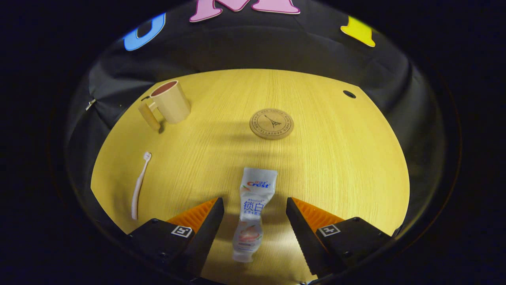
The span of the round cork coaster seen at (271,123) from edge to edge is 8.9 cm.
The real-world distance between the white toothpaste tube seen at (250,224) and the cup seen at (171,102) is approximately 28.8 cm.
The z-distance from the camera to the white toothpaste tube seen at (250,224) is 12.0 cm.
